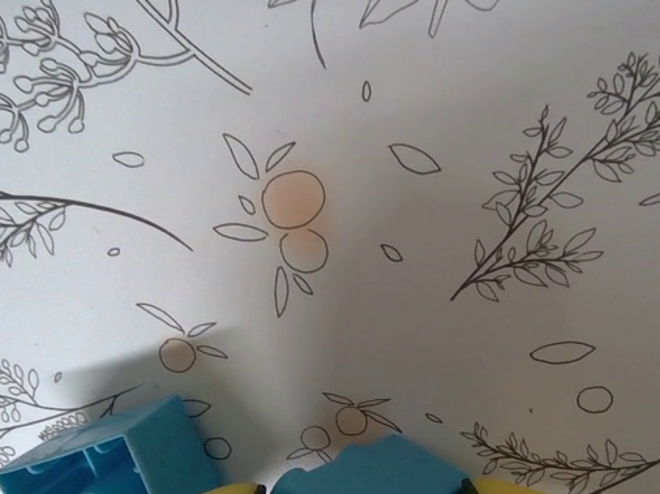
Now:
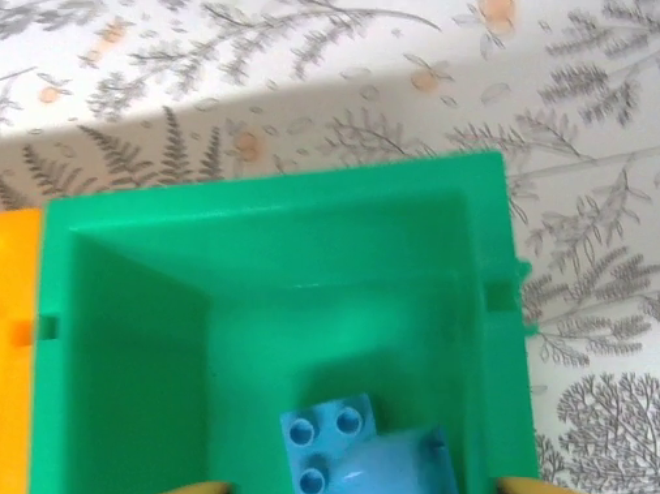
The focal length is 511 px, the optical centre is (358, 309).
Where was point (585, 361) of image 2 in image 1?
out of view
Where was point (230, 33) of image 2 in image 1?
out of view
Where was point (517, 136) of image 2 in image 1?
out of view
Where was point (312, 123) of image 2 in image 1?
out of view
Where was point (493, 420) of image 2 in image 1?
out of view
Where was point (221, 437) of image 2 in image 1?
out of view
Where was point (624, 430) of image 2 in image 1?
out of view
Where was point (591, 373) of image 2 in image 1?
out of view
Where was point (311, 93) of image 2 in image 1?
out of view
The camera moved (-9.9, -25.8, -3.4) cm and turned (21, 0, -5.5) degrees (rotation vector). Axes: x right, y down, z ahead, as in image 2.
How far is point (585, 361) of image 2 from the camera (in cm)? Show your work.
Same point in image 1: out of view, so can't triangulate
Estimated depth: about 17.9 cm
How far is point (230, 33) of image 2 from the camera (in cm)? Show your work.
Same point in image 1: out of view, so can't triangulate
Estimated depth: about 22.8 cm
